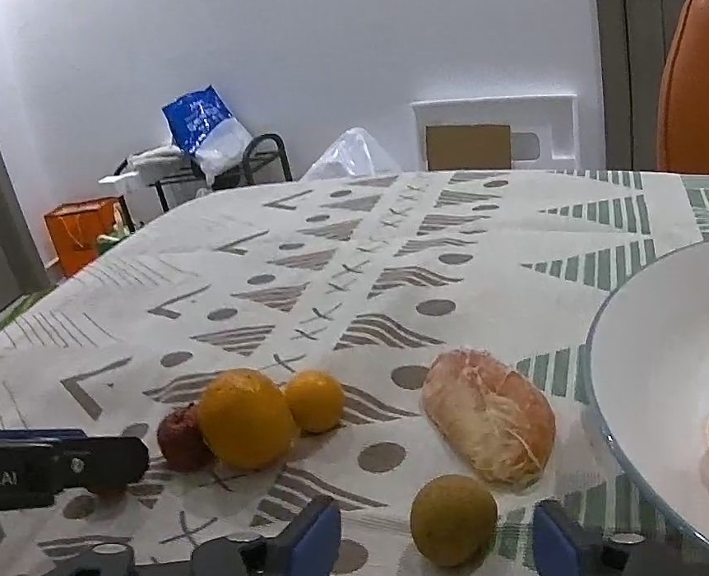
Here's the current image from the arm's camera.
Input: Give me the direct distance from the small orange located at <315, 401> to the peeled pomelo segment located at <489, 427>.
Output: 7.0 centimetres
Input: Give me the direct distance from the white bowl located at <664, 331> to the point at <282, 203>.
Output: 36.0 centimetres
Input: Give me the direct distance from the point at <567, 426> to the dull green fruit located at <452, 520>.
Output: 6.8 centimetres
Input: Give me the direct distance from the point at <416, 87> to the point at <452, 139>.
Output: 19.1 centimetres
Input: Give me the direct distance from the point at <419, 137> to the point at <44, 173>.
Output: 180.2 centimetres
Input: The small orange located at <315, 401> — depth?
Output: 23.6 centimetres
